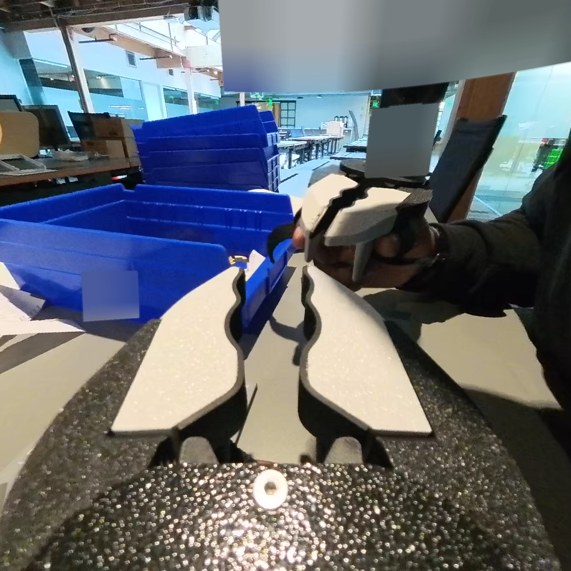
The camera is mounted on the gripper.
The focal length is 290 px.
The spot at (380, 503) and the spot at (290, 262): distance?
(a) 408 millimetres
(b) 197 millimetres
a
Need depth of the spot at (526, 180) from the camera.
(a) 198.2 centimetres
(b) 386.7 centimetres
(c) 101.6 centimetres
b
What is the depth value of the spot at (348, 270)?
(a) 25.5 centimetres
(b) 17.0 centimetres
a
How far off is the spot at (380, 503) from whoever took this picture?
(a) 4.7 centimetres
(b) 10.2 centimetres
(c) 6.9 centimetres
a
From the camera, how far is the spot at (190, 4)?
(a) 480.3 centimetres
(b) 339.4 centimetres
a
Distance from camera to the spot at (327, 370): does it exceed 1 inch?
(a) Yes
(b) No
a
